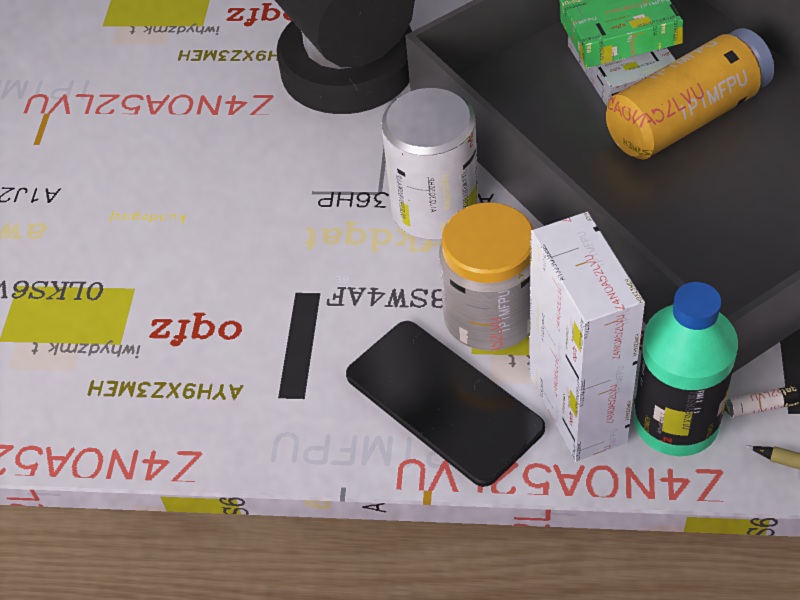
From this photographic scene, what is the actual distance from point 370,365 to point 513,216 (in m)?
0.161

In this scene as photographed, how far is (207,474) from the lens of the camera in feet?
3.208

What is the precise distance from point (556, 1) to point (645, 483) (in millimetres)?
500

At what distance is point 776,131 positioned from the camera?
114.4 cm

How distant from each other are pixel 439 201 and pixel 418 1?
0.314 meters

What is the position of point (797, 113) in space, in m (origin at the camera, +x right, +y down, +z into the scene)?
(0.349, -0.164, 1.155)

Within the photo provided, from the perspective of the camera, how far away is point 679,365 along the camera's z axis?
878 mm

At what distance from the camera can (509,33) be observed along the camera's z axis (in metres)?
1.219

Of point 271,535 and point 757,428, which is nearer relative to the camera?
point 757,428

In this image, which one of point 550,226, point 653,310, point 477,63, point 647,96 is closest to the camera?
point 550,226

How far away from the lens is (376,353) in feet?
3.359

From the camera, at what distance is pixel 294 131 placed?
3.908 ft

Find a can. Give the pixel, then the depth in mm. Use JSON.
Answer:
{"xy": [430, 159], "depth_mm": 1019}

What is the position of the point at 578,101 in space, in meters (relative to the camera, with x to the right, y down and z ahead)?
(0.161, -0.179, 1.184)

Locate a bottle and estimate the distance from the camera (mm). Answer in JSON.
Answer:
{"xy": [685, 372], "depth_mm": 878}

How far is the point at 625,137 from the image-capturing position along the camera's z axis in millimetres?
1120

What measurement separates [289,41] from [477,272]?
0.377 meters

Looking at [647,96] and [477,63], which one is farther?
[477,63]

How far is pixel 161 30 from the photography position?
1.290m
